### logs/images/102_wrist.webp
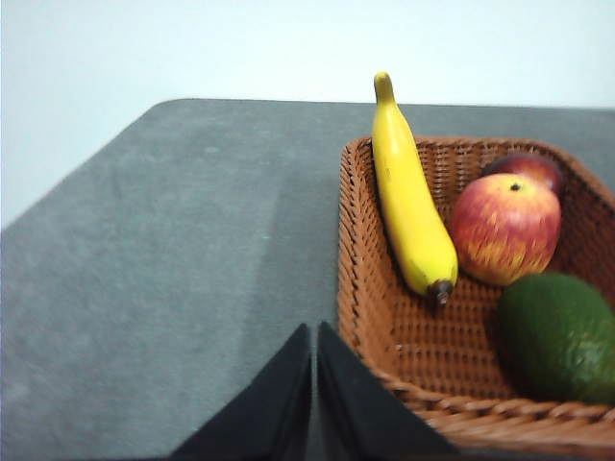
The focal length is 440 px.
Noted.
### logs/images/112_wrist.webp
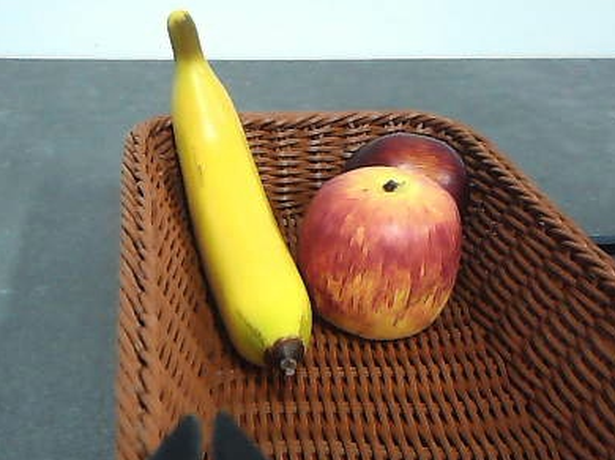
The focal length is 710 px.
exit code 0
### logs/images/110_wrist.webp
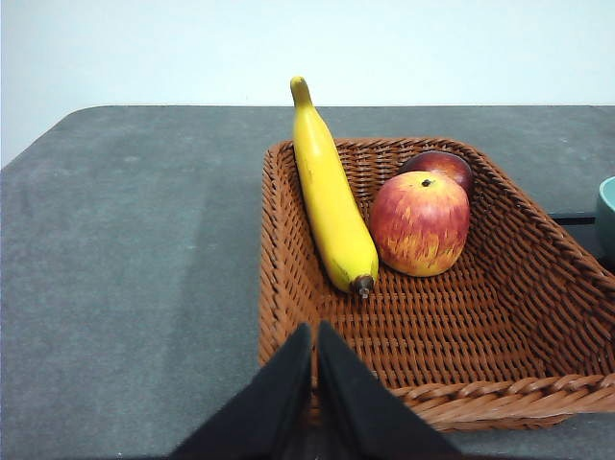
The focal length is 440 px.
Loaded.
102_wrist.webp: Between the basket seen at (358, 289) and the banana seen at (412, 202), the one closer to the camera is the basket.
